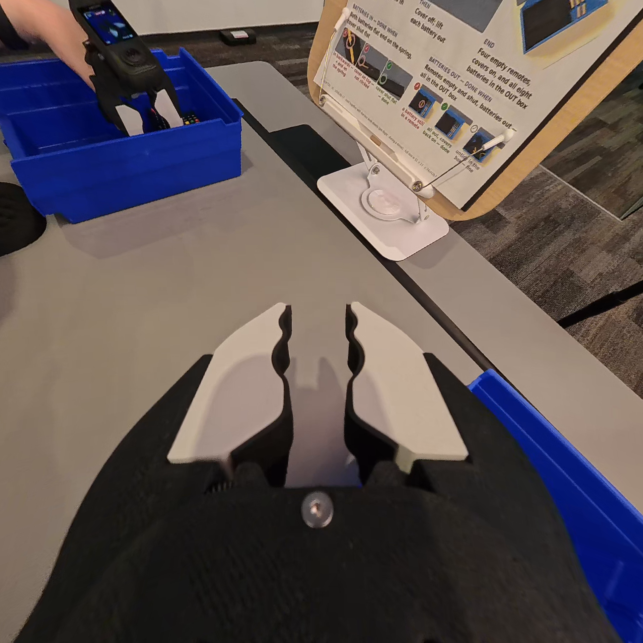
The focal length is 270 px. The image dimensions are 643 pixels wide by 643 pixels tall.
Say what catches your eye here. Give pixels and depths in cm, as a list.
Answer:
- matte grey table (139, 313): 34.1 cm

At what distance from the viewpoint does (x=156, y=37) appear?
2104 millimetres

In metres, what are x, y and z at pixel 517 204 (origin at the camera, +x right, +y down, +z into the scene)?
(1.314, -0.783, 1.811)

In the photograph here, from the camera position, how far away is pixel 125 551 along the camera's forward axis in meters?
0.048

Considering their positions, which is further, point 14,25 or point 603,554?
point 14,25

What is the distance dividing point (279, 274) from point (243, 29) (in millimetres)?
3160

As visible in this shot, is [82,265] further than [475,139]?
Yes

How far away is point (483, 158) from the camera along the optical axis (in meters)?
0.280

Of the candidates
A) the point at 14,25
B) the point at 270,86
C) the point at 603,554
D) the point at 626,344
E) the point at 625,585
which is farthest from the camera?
the point at 626,344

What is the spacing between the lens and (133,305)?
0.345m

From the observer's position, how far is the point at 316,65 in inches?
14.96

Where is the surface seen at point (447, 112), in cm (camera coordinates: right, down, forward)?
(13.5, -22.5, 29.0)

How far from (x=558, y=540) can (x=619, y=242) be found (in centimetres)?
265.4

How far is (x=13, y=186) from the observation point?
379 millimetres

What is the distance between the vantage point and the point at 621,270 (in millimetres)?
1653

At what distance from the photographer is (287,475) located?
0.941 ft

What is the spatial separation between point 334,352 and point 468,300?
0.795 feet

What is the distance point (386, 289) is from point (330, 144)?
0.363m
